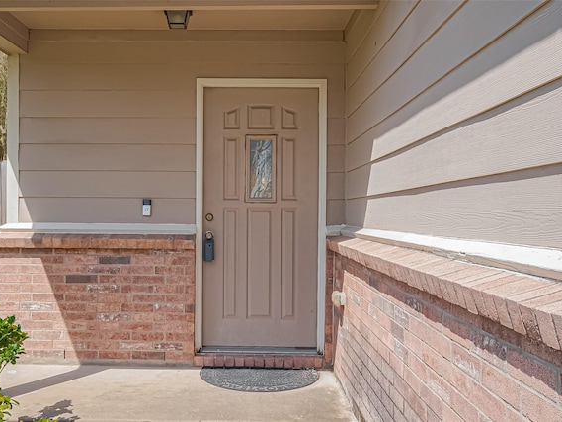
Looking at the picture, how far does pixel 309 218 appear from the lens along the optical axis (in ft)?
12.1

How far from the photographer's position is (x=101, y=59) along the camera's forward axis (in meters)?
3.61

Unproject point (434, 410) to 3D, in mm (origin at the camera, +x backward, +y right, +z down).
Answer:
(-1699, 534, 696)

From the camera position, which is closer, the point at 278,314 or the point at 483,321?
the point at 483,321

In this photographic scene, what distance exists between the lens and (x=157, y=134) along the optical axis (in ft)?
11.9

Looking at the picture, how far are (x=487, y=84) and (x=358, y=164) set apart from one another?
1760 millimetres

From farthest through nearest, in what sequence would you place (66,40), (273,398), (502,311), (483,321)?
1. (66,40)
2. (273,398)
3. (483,321)
4. (502,311)

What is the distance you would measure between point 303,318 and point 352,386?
86cm

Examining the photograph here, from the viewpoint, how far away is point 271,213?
369cm

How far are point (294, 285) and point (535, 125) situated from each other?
2.69m

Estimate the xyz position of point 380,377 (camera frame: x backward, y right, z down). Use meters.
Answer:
(-2.36, 0.48, 0.81)

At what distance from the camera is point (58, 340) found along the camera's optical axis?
11.7ft

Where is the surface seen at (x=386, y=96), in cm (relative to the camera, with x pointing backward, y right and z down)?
(-249, 54, -59)

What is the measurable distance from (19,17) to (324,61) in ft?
7.19

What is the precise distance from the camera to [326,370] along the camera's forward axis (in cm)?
358

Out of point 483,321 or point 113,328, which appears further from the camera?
point 113,328

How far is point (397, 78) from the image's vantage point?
2.29m

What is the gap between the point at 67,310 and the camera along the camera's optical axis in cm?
356

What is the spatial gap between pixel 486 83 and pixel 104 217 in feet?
9.67

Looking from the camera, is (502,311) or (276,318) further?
(276,318)

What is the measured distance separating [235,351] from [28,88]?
8.28 ft

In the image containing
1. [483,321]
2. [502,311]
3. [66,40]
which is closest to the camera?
[502,311]

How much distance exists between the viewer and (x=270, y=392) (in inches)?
123
